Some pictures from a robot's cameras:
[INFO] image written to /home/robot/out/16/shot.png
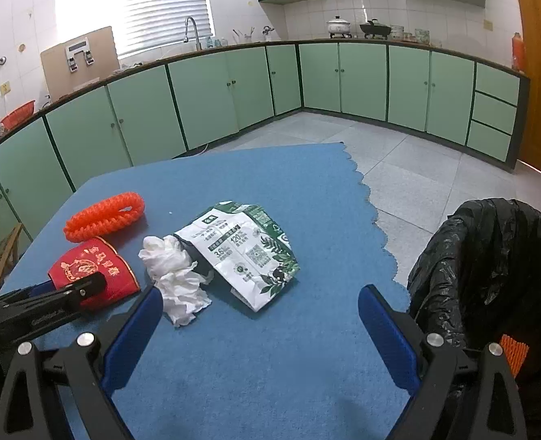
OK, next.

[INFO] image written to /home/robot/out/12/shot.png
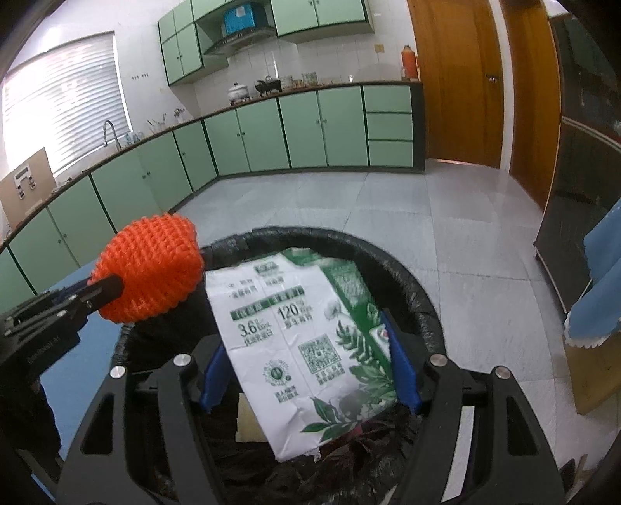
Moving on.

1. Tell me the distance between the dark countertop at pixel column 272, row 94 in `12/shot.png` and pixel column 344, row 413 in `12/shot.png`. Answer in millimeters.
The segment joining the dark countertop at pixel column 272, row 94 in `12/shot.png` and pixel column 344, row 413 in `12/shot.png` has a length of 2141 mm.
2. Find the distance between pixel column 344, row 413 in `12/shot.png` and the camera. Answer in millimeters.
The camera sees pixel column 344, row 413 in `12/shot.png` at a depth of 80 mm.
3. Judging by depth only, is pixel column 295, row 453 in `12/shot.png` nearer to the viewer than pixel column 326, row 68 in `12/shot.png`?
Yes.
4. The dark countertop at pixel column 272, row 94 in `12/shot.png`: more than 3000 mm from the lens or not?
No.
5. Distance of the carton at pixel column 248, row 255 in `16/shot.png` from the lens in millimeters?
The image puts the carton at pixel column 248, row 255 in `16/shot.png` at a depth of 195 mm.
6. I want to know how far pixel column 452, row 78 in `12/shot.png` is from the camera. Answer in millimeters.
Along the camera's viewing axis, pixel column 452, row 78 in `12/shot.png` is 1394 mm out.
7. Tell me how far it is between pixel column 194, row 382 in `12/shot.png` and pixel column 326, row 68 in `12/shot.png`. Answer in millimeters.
The estimated distance from pixel column 326, row 68 in `12/shot.png` to pixel column 194, row 382 in `12/shot.png` is 2467 mm.
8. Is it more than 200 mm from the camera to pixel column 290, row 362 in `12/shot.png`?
No.
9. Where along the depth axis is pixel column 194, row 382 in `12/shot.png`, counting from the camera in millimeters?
The estimated depth of pixel column 194, row 382 in `12/shot.png` from the camera is 67 mm.
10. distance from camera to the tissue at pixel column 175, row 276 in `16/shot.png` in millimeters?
The camera sees the tissue at pixel column 175, row 276 in `16/shot.png` at a depth of 182 mm.
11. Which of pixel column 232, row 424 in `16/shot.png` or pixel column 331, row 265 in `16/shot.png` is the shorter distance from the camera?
For pixel column 232, row 424 in `16/shot.png` versus pixel column 331, row 265 in `16/shot.png`, closer to the camera is pixel column 232, row 424 in `16/shot.png`.
